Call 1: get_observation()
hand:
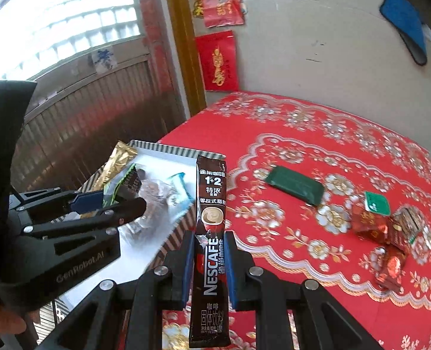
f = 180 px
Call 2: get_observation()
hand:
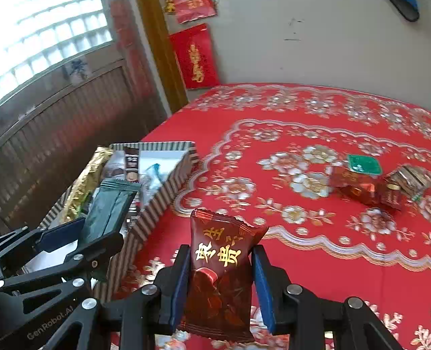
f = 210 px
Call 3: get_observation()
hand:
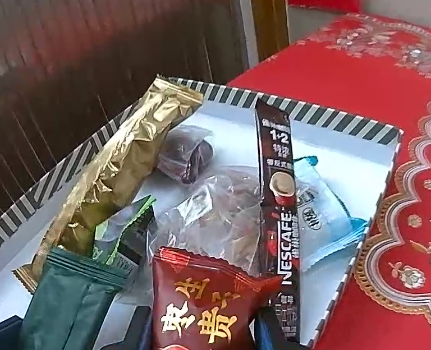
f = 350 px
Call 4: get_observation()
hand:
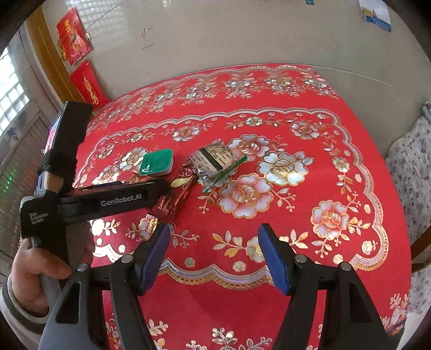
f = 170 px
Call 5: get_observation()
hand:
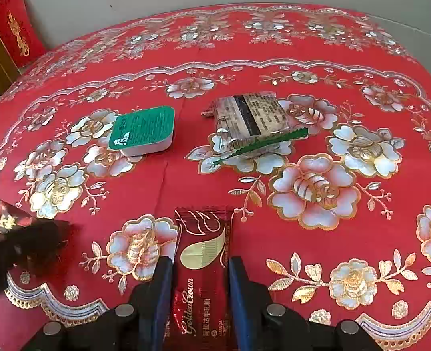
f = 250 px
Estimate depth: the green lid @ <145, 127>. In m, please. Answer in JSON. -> {"result_m": 0.182}
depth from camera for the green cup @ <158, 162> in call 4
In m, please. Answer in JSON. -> {"result_m": 0.228}
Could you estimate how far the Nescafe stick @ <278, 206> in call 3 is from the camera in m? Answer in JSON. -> {"result_m": 0.183}
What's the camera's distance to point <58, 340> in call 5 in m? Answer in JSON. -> {"result_m": 0.048}
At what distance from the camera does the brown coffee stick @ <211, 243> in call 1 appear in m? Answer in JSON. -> {"result_m": 0.113}
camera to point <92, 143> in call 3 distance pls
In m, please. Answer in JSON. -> {"result_m": 0.281}
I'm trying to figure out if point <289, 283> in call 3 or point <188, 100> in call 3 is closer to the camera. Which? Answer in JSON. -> {"result": "point <289, 283> in call 3"}
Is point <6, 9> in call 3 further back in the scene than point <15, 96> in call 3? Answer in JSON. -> {"result": false}
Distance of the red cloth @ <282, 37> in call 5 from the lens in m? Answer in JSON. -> {"result_m": 0.299}
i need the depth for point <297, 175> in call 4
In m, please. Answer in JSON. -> {"result_m": 0.185}
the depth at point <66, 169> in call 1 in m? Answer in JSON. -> {"result_m": 0.402}
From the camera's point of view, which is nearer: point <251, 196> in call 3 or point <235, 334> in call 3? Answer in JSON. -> {"result": "point <235, 334> in call 3"}
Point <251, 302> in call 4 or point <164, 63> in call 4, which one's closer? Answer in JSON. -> {"result": "point <251, 302> in call 4"}
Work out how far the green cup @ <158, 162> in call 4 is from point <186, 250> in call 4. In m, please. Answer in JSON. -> {"result_m": 0.130}
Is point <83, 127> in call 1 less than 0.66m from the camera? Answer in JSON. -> {"result": true}
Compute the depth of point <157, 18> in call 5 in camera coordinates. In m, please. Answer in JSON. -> {"result_m": 0.446}
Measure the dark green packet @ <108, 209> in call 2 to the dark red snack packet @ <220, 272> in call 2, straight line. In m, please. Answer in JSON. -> {"result_m": 0.123}
